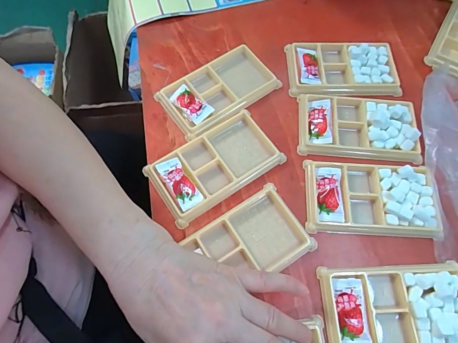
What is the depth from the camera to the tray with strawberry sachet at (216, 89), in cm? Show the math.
Edges: (170, 117), (263, 63)
True size across the line of sight ≈ 13.1 cm
Size in the image = √((263 - 170)² + (117 - 63)²) = 108 px
Focal length ≈ 300 px
Depth = focal length · true size / size in the image = 300 · 13.1 / 108 = 36.4 cm
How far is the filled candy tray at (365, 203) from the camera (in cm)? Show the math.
Edges: (306, 205), (438, 211)
True size across the line of sight ≈ 13.7 cm
Size in the image = √((438 - 306)² + (211 - 205)²) = 132 px
Depth = focal length · true size / size in the image = 300 · 13.7 / 132 = 31.1 cm
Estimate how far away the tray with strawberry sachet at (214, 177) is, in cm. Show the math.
Edges: (163, 200), (265, 134)
True size across the line of sight ≈ 13.4 cm
Size in the image = √((265 - 163)² + (200 - 134)²) = 121 px
Depth = focal length · true size / size in the image = 300 · 13.4 / 121 = 33.2 cm
